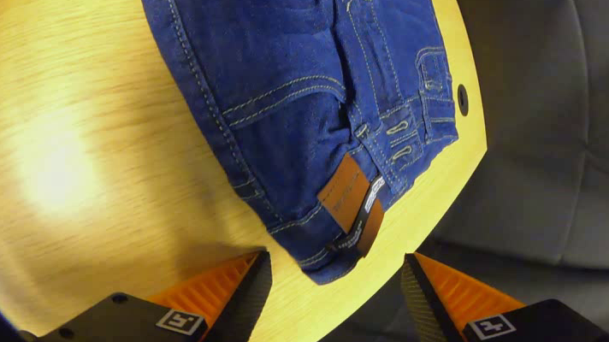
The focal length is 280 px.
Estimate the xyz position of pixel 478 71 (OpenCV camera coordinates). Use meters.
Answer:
(0.334, -0.211, 0.416)

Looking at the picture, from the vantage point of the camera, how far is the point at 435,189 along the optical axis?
11.96 inches

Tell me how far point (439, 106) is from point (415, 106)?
64mm

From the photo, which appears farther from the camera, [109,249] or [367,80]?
[367,80]

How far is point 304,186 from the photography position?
0.483 ft

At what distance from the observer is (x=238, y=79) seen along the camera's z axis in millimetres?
120

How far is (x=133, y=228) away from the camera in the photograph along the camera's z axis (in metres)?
0.103

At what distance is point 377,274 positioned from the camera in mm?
233

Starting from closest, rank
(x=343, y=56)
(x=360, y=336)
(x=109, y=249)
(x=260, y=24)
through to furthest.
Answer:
(x=109, y=249), (x=260, y=24), (x=343, y=56), (x=360, y=336)

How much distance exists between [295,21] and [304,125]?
0.072m

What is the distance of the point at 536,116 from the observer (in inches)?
13.68

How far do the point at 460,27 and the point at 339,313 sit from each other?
51.6 centimetres

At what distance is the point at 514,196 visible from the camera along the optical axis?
43.4cm

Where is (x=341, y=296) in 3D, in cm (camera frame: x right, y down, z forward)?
(2.8, 11.6, 20.0)

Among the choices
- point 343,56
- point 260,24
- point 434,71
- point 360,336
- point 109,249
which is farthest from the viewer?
point 360,336

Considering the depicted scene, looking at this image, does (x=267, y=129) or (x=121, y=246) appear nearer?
(x=121, y=246)

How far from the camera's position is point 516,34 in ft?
1.001

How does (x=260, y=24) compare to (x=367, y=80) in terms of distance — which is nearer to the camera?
(x=260, y=24)

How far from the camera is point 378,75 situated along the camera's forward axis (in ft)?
0.608

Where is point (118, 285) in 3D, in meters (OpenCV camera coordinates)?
(-0.089, 0.064, 0.097)

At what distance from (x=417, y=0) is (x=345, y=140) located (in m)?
0.238

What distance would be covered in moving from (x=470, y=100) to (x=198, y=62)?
0.437 meters

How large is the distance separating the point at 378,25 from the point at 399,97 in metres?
0.071
